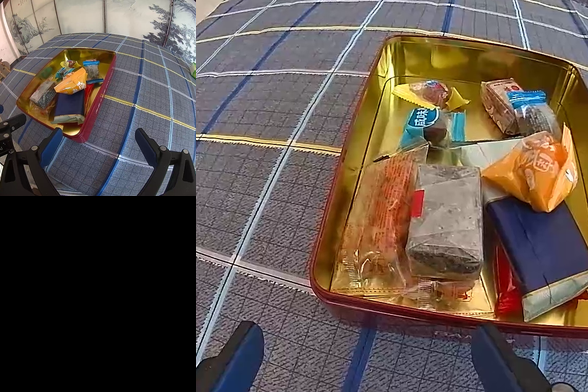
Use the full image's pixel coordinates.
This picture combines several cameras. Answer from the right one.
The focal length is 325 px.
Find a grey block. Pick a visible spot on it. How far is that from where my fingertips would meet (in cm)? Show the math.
Where the fingertips would meet: at (366, 324), depth ≈ 13.1 cm
Grey block: at (446, 219), depth ≈ 15.1 cm
Ahead = object depth − fingertip depth = 15.1 − 13.1 = 2.0 cm
Right of the fingertips ≈ 3.8 cm
Down from the fingertips ≈ -4.4 cm
Straight-line distance = √(ahead² + right² + down²) = √(2.0² + 3.8² + (-4.4)²) = 6.1 cm
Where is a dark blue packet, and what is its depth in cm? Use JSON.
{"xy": [540, 245], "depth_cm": 16.2}
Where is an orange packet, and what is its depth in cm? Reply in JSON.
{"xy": [533, 169], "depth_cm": 15.3}
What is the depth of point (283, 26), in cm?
38.0
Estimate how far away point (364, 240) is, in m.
0.178
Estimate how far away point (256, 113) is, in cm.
28.3
